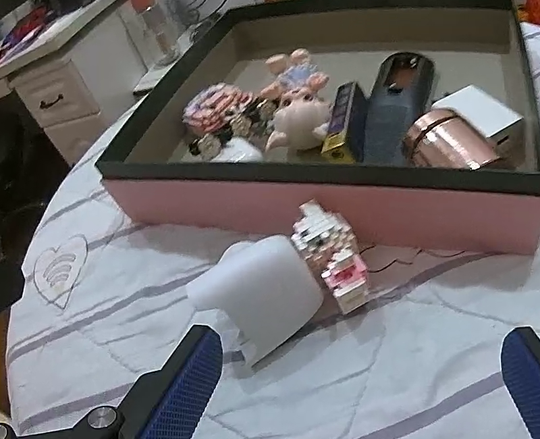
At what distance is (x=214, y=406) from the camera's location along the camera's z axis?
0.646 ft

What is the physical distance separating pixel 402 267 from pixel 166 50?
3.835 ft

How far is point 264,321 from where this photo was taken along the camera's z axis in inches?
7.57

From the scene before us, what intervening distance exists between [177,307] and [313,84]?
0.169 m

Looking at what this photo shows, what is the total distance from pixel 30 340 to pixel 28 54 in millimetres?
1002

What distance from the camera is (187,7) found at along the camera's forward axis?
1.315 m

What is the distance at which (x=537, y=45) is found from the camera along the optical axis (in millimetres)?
298

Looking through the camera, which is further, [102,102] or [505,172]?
[102,102]

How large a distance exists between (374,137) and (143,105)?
0.596 feet

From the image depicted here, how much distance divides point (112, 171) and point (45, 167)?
1.924 meters

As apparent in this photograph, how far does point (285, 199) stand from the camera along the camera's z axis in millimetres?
226

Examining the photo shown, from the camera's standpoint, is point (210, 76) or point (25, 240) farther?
point (25, 240)

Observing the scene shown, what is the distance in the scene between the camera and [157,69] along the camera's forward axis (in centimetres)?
121.0

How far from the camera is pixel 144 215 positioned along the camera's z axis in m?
0.299

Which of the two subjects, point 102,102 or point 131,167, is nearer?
point 131,167

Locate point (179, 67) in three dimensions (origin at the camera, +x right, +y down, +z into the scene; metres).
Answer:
(-0.084, -0.131, 0.346)

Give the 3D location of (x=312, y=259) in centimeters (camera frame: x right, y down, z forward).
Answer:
(2.0, 1.9, 19.8)

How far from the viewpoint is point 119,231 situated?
310 mm

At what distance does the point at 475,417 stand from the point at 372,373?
2.09 inches

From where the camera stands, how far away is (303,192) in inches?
8.48

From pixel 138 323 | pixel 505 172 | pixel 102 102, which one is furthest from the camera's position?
pixel 102 102

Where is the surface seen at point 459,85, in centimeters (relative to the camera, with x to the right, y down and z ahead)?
(14.5, -10.8, 29.2)

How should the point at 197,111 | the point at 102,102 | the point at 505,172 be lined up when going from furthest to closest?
the point at 102,102
the point at 197,111
the point at 505,172
